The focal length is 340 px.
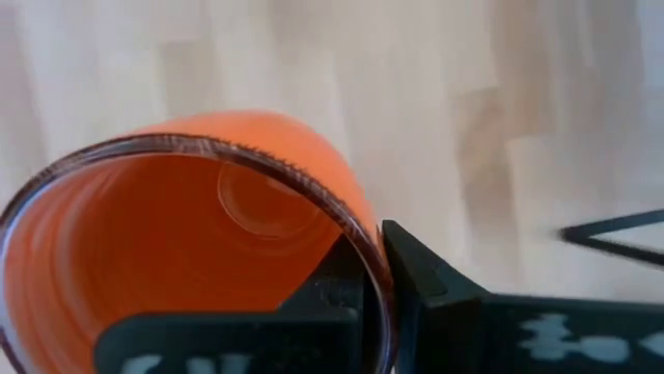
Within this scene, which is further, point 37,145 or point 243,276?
point 37,145

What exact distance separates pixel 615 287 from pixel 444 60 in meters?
0.261

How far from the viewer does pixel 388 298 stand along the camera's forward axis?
0.077 m

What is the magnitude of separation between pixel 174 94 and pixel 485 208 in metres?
0.275

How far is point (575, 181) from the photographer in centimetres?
30.2

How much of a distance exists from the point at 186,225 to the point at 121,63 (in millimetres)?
194

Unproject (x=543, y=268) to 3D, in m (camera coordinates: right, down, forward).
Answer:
(0.189, 0.073, 0.302)

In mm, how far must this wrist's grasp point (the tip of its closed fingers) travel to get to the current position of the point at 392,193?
182

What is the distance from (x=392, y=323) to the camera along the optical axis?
0.077 metres

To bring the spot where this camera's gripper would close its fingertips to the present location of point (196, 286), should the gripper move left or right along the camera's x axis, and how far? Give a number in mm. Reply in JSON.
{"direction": "left", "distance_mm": 65}

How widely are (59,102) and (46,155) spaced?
0.042 m

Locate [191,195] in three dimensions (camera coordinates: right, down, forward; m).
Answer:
(-0.061, 0.004, 0.144)

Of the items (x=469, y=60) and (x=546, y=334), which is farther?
(x=469, y=60)

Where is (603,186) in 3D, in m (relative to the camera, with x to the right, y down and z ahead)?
(0.246, -0.001, 0.305)

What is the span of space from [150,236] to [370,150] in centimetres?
19.1

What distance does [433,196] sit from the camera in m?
0.290

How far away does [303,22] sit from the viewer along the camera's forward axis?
0.274 metres

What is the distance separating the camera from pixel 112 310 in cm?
11.3

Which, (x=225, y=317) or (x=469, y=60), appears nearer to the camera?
(x=225, y=317)

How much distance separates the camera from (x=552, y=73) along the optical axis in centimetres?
29.7

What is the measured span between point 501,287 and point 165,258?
0.279m

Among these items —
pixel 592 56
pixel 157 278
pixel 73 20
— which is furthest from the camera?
pixel 592 56

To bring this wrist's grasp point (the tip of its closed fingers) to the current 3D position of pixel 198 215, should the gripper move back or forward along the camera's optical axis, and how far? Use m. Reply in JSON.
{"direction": "forward", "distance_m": 0.037}

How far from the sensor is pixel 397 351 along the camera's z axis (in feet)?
0.247

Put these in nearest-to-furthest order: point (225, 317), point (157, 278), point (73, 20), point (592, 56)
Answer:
point (225, 317) < point (157, 278) < point (73, 20) < point (592, 56)

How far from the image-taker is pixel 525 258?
0.984 ft

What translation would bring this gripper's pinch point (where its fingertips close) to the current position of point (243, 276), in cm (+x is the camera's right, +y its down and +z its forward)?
(-4.9, 1.9, 3.5)
